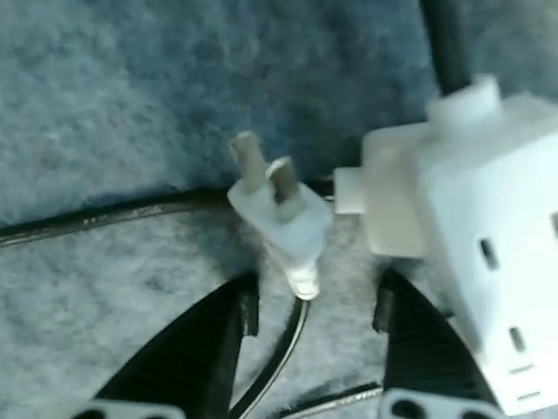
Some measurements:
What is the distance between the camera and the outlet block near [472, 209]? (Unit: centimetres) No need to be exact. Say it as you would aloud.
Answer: seven centimetres
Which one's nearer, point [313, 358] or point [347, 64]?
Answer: point [347, 64]
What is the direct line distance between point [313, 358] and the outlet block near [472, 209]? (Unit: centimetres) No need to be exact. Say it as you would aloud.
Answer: eight centimetres
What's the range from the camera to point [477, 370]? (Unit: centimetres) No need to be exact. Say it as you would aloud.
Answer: nine centimetres
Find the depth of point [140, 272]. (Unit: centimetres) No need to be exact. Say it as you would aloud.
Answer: twelve centimetres
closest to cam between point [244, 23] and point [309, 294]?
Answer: point [244, 23]
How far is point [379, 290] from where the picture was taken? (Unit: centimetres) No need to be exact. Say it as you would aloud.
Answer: twelve centimetres
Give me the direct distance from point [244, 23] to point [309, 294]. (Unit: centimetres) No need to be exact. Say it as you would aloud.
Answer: seven centimetres
